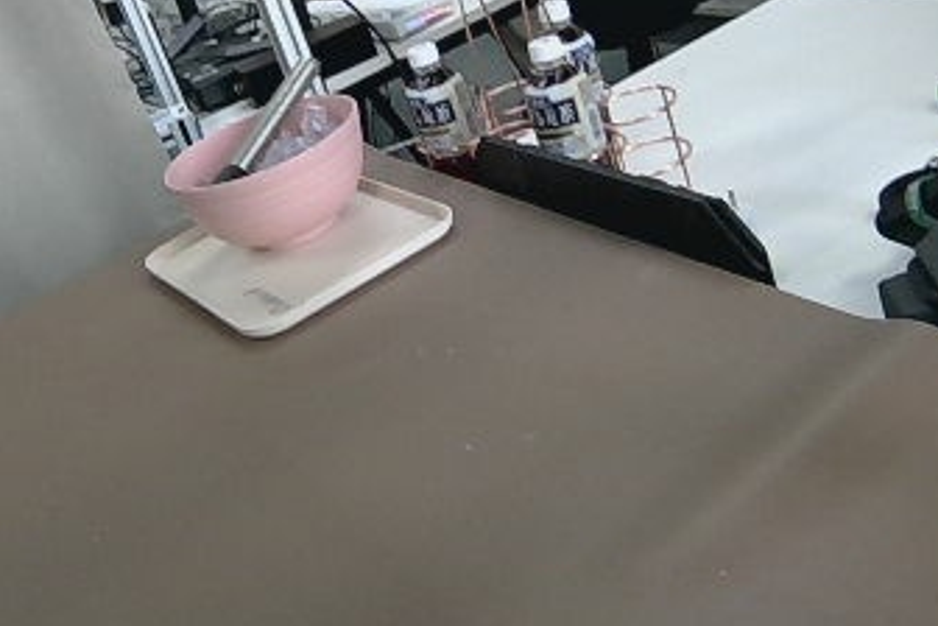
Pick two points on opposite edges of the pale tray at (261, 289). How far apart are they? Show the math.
Actual span ≈ 25.9 cm
Opposite edges: (187, 295), (452, 217)
Span in the image = sqrt((452 - 187)^2 + (295 - 217)^2) = 276 px
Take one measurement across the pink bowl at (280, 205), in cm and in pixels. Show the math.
Actual span ≈ 17.1 cm
Opposite edges: (185, 208), (360, 152)
Span in the image = sqrt((360 - 185)^2 + (208 - 152)^2) = 184 px
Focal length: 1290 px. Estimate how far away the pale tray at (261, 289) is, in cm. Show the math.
Distance from the camera = focal length * actual span / span in the image = 1290 * 25.9 / 276 = 121.1 cm
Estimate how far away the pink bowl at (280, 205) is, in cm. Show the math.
Distance from the camera = focal length * actual span / span in the image = 1290 * 17.1 / 184 = 119.9 cm
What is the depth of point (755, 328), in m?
0.838
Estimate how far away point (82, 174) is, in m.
1.936
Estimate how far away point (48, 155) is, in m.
1.911
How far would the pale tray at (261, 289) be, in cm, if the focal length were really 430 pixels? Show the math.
Distance from the camera = focal length * actual span / span in the image = 430 * 25.9 / 276 = 40.4 cm
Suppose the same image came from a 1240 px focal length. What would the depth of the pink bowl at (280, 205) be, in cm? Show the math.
Distance from the camera = focal length * actual span / span in the image = 1240 * 17.1 / 184 = 115.2 cm
